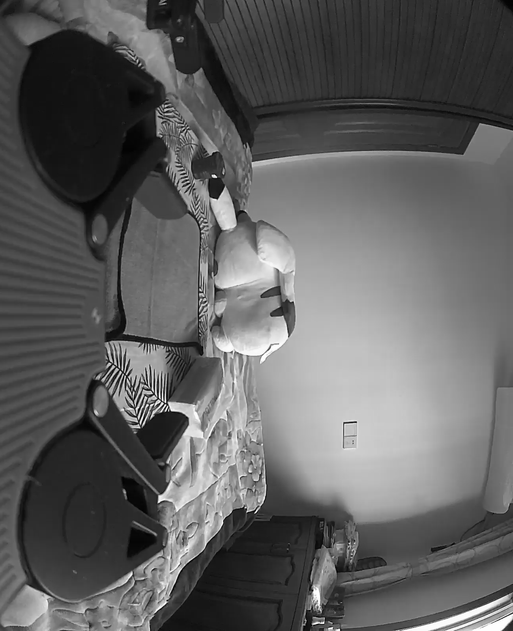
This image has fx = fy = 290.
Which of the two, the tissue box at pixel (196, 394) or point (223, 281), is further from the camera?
Point (223, 281), I'd say.
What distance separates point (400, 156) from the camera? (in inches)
I'd estimate 66.5 in.
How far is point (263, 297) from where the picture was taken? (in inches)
30.0 in, roughly.
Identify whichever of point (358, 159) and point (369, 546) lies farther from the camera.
That's point (358, 159).
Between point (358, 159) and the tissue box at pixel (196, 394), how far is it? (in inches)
Best guess: 77.9 in.
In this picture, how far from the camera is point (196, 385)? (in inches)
19.8 in from the camera.
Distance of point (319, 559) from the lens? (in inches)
Looks like 42.0 in.
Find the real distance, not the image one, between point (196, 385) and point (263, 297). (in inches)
Somewhere around 13.2 in.
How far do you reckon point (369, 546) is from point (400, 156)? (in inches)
It's about 106.9 in.
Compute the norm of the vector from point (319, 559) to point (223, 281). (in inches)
Roughly 55.2 in.
